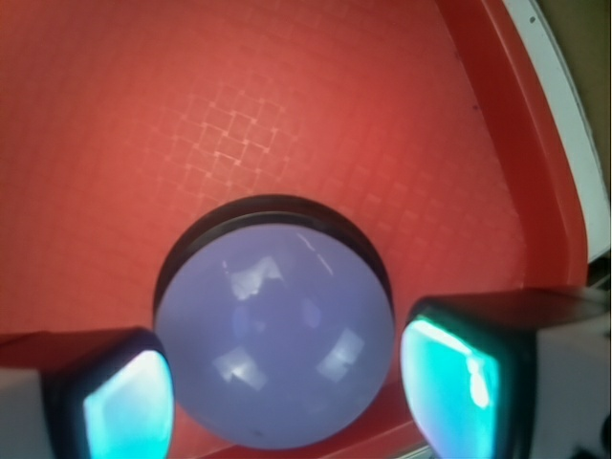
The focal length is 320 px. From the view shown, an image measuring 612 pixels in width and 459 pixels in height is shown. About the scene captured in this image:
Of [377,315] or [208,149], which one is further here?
[208,149]

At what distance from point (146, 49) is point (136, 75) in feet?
0.034

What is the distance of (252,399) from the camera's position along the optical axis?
3.51 inches

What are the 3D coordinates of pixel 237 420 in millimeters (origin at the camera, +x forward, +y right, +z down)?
(90, -16, 55)

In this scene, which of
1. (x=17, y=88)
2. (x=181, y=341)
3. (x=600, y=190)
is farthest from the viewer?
(x=600, y=190)

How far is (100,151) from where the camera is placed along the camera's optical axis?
0.115m

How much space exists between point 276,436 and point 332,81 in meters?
0.122

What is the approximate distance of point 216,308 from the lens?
8.7 cm

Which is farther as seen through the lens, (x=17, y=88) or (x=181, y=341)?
(x=17, y=88)

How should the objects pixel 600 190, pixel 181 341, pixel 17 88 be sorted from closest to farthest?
pixel 181 341, pixel 17 88, pixel 600 190

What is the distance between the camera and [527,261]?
0.127 m

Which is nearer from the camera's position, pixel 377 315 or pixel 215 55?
pixel 377 315

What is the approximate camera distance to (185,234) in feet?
0.356

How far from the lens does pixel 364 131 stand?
0.119 m

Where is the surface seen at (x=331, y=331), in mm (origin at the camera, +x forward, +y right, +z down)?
(88, 11, 27)

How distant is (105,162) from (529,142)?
0.158 m

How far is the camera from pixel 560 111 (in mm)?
131

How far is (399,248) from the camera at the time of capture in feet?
0.406

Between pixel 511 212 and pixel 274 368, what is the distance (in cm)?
11.2

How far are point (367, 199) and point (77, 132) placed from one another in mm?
113

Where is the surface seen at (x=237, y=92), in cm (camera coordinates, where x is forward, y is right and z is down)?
(11.6, -2.0, -5.3)

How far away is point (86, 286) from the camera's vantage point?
0.118 meters

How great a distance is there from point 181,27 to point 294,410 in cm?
13.7
